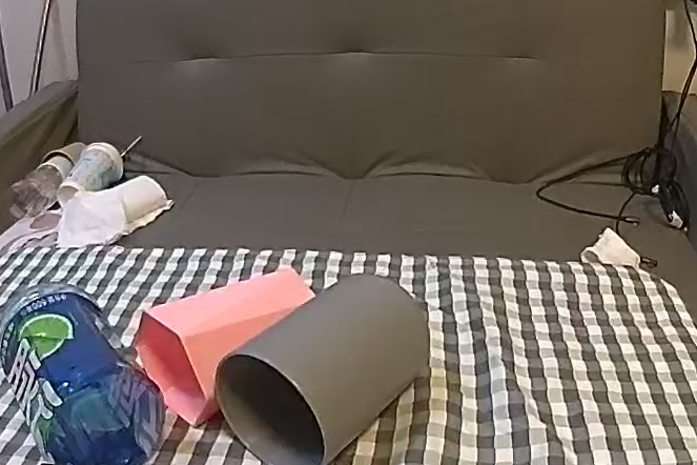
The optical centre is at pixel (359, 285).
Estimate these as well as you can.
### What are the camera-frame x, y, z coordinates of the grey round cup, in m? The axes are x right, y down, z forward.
(-0.043, 0.069, 0.348)

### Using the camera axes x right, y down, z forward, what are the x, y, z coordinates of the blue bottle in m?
(-0.127, 0.055, 0.282)

